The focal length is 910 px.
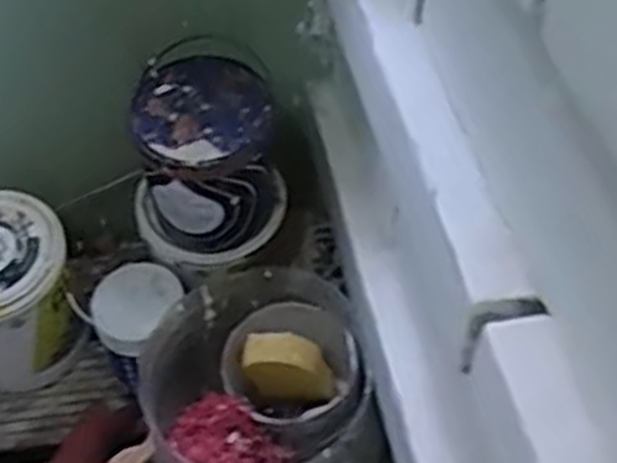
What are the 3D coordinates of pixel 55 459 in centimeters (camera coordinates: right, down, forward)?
(-29.6, 26.6, 106.0)

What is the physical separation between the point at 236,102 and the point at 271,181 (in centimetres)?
15.7

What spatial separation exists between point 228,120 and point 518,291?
1.404ft

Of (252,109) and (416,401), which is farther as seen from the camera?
(252,109)

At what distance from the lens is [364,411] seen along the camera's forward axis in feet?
2.943

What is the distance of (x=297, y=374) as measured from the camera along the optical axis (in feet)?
3.184

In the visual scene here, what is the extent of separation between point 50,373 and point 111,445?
0.457 feet

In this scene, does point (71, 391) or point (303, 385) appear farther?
point (71, 391)

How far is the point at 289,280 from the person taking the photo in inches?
40.34

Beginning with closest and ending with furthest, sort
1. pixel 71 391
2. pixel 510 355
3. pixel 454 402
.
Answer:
pixel 510 355 → pixel 454 402 → pixel 71 391

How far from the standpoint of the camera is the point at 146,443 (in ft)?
3.452

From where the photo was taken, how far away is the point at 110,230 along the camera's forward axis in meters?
1.252

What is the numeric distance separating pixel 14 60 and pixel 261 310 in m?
0.618

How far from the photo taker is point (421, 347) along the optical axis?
820 millimetres

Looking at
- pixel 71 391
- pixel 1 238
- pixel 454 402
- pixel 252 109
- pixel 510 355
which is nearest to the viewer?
pixel 510 355

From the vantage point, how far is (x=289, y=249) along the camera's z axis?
1281 millimetres

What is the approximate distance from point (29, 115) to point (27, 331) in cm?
49.7

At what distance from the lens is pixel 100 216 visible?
4.051 feet

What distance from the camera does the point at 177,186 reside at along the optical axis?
934 mm

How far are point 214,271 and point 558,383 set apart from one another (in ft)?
1.948

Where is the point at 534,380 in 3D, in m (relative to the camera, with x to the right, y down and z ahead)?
(0.125, 0.082, 0.534)

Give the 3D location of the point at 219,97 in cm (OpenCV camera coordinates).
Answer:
(-9.1, -13.8, 92.4)

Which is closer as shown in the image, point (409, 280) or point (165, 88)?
point (409, 280)
